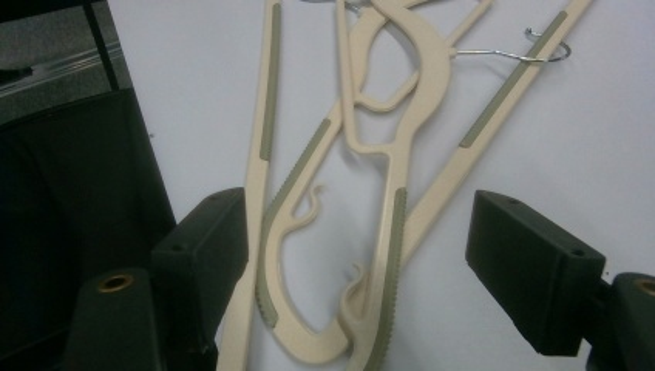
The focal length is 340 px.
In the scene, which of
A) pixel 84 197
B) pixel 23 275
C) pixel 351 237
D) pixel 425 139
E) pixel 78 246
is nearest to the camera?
pixel 351 237

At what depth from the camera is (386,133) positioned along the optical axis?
201mm

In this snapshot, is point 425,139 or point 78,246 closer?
point 425,139

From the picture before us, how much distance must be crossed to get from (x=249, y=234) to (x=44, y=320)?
0.166 m

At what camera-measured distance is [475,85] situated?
0.217 metres

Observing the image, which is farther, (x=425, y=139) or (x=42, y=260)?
(x=42, y=260)

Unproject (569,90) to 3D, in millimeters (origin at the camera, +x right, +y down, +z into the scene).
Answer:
(156, -62, 213)

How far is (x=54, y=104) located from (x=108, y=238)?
110.3 centimetres

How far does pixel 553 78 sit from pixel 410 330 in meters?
0.189

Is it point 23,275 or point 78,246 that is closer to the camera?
point 23,275

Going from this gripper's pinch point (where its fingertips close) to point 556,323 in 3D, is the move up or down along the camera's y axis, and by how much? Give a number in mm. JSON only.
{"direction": "down", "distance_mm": 21}

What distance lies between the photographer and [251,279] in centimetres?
16.1

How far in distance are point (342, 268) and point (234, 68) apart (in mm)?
158

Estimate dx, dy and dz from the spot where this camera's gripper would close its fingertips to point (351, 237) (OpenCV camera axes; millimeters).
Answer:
(4, 17, 58)

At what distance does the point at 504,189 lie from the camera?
0.592 feet

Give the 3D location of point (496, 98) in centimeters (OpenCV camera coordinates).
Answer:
(10.5, -5.5, 20.6)

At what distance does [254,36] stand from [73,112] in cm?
27.4

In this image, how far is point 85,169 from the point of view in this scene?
1.018ft

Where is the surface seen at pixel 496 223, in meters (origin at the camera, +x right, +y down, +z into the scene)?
(0.045, 0.010, 0.088)

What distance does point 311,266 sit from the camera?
16.4 centimetres

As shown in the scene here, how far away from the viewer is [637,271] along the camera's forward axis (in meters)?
0.158

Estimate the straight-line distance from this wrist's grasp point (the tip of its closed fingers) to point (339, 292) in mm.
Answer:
62

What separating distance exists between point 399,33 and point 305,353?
21.8cm

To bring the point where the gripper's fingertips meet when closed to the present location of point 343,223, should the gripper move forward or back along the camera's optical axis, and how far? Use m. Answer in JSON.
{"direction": "forward", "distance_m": 0.062}

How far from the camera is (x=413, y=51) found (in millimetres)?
234

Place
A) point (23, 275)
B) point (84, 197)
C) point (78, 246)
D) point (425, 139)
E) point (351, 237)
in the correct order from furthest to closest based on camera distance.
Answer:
point (84, 197) → point (78, 246) → point (23, 275) → point (425, 139) → point (351, 237)

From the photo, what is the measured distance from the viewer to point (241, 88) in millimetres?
224
